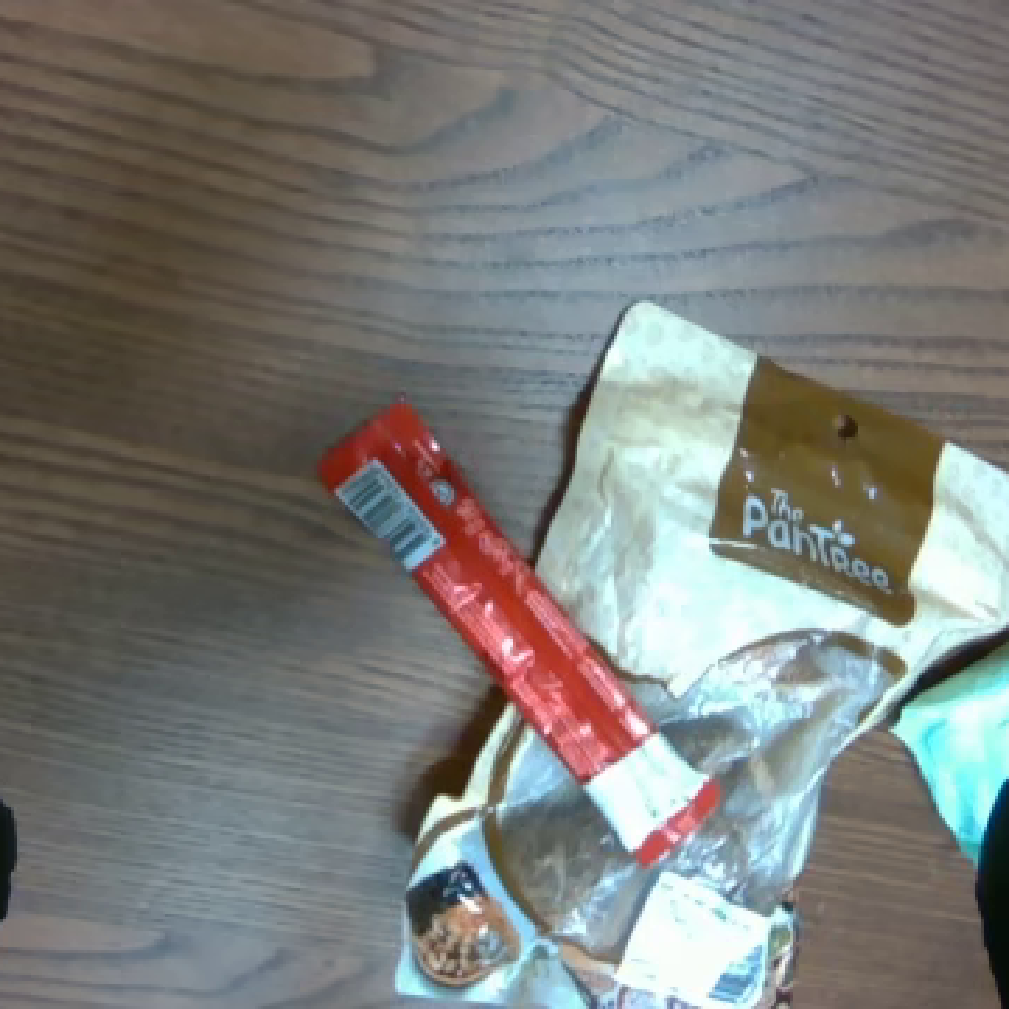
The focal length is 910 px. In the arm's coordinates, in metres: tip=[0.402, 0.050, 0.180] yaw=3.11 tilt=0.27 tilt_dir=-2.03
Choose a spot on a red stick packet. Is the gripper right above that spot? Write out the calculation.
Red stick packet: pixel (388, 475)
Going straight down, the gripper lands at: (411, 497)
Error right in the picture ≈ -0.007 m
Error up in the picture ≈ 0.006 m
Picture right, in the arm's axes = (cos(yaw), sin(yaw)) = (cos(3.11), sin(3.11)) = (-1.000, 0.032)
Picture up, in the arm's axes = (-sin(yaw), cos(yaw)) = (-0.032, -1.000)
Move = error right * picture right + error up * picture up = -0.007 * (-1.000, 0.032) + 0.006 * (-0.032, -1.000) = (0.007, -0.006) m
Target = tip + move = (0.402, 0.050) + (0.007, -0.006) = (0.409, 0.044) m
Distance to move = sqrt(0.007^2 + (-0.006)^2) = 0.009 m
Lined up (within 0.02 m)? 0.009 < 0.02, so yes
